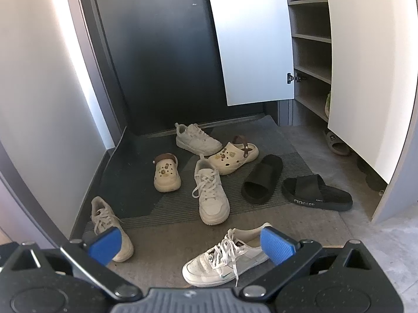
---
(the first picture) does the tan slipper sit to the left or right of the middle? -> right
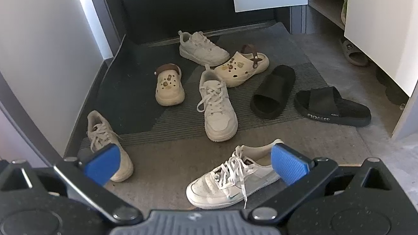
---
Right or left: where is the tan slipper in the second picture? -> right
